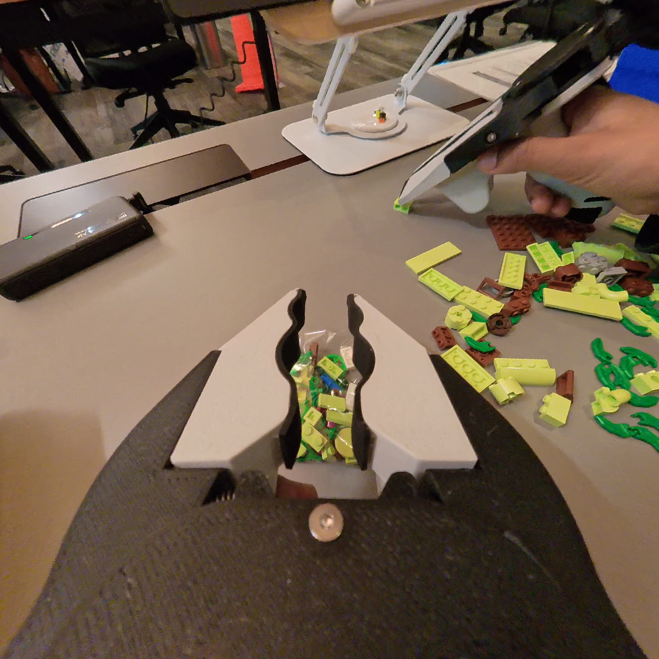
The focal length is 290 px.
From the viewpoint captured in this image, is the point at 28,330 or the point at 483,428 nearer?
the point at 483,428

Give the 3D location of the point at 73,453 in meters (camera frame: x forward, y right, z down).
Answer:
(0.177, -0.154, 0.074)

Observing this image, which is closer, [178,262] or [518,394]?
[518,394]

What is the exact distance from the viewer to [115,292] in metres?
0.251

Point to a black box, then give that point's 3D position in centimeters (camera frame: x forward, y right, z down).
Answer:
(61,242), at (25.9, -23.9, -7.9)

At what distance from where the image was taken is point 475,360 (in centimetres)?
19.4

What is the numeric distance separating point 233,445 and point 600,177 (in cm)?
26.0

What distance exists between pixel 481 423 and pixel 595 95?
0.243 metres

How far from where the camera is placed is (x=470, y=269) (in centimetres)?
24.2

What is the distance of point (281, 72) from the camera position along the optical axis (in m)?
2.665

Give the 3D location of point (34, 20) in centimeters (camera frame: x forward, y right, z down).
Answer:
(101.9, -104.6, -109.8)

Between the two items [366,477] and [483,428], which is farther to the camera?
[366,477]

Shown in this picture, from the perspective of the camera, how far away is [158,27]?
156.5 cm

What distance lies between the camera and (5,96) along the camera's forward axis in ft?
8.601

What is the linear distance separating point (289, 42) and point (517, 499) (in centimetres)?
464.9

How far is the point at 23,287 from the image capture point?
247 millimetres

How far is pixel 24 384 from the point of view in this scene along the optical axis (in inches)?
8.10

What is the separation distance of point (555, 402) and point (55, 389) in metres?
0.323

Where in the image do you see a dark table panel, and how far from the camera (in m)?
(136,174), 0.367 m
